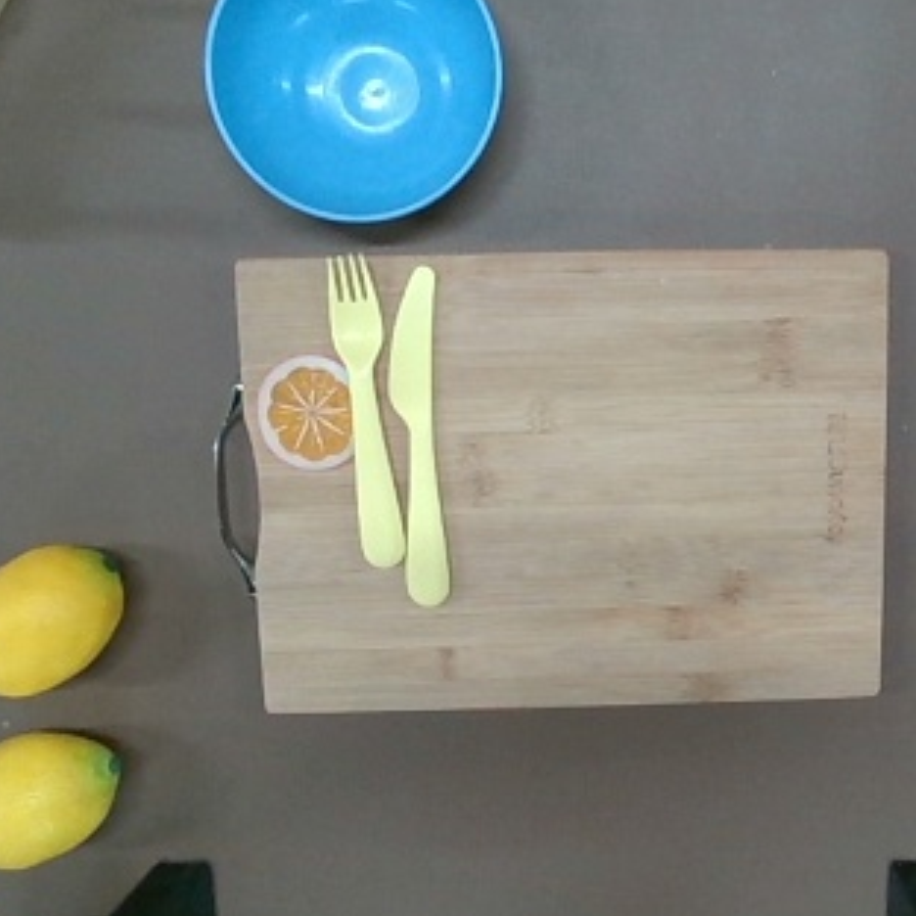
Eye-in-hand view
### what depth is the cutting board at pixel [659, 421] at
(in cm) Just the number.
58.2

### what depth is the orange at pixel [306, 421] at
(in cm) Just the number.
57.0

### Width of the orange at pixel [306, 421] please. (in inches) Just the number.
1.8

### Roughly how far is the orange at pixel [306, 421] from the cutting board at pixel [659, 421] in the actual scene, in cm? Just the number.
17.7

